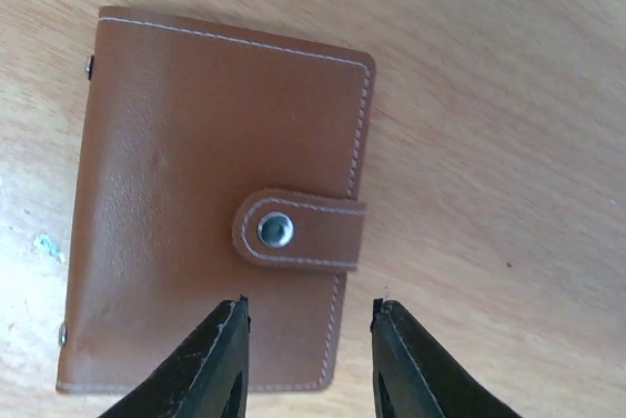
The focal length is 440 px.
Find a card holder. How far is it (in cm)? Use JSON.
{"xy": [178, 183], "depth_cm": 11.7}
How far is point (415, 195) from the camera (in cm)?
15.4
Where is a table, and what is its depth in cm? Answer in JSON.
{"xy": [511, 72], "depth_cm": 15.9}
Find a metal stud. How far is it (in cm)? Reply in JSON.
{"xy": [276, 229], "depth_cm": 12.0}
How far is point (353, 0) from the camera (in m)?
0.139
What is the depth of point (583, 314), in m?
0.184
